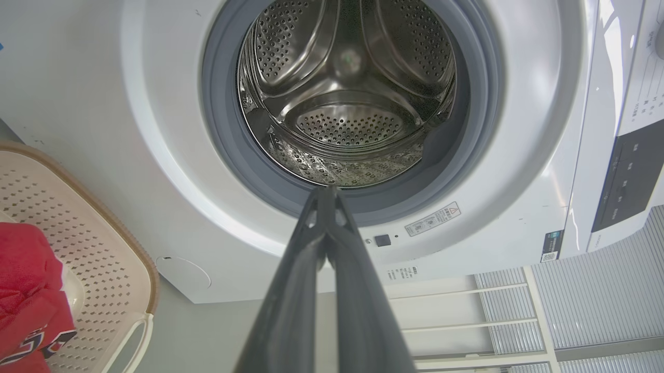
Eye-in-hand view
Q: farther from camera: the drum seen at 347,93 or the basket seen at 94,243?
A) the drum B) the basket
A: A
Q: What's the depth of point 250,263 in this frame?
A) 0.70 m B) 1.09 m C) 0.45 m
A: C
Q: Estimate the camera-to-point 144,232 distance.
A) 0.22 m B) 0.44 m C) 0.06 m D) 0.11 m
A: B
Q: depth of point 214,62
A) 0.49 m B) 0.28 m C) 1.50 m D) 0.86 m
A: B
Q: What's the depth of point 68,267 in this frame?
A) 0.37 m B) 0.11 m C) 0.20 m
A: A
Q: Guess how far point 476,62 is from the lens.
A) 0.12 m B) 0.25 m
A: B
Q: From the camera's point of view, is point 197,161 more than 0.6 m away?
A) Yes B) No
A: B
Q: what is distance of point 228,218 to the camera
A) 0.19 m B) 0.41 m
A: B
